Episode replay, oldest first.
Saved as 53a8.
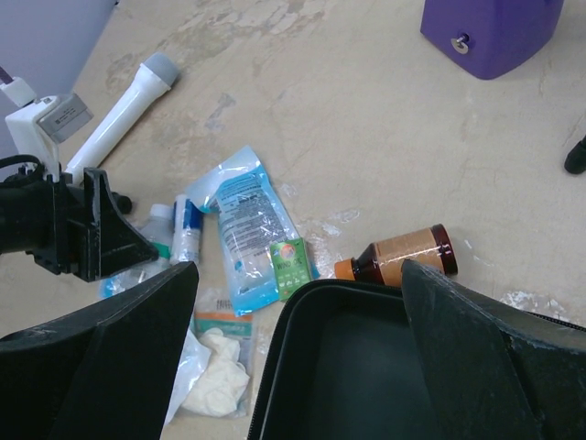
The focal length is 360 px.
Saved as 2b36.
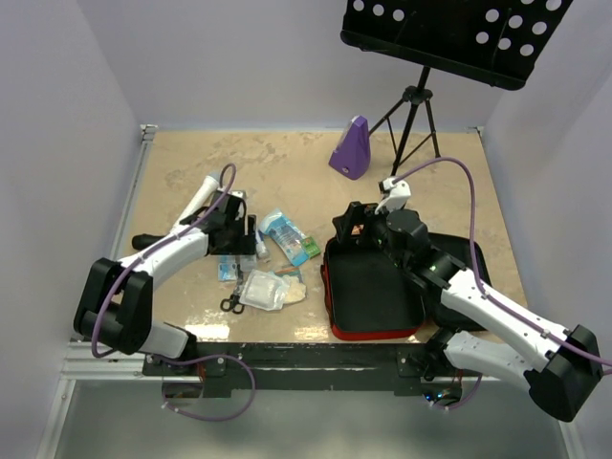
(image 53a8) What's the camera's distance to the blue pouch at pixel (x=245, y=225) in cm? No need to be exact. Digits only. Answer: 39
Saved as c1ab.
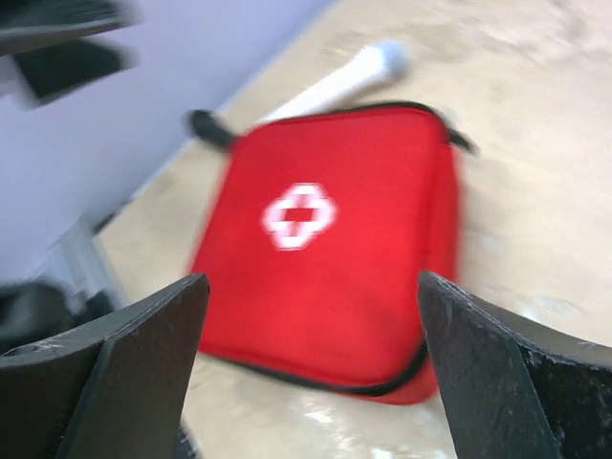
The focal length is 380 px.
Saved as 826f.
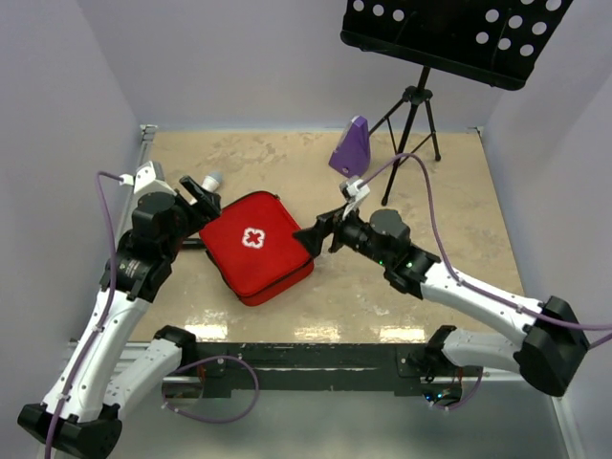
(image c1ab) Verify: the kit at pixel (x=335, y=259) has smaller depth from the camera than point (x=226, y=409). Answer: yes
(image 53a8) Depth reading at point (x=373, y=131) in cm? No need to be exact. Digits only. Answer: 39
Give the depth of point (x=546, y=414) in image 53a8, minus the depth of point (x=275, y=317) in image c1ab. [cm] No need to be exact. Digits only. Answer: -23
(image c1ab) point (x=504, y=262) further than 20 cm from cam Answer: yes
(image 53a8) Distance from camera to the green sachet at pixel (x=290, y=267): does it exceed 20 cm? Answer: yes
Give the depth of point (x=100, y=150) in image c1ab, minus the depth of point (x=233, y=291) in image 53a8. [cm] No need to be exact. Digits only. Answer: 25
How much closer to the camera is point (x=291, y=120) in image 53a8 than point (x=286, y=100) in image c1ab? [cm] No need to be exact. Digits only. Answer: 15
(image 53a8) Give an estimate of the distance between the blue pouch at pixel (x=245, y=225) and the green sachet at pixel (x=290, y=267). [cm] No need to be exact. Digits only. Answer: 7
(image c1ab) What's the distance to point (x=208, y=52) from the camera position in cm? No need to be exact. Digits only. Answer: 64
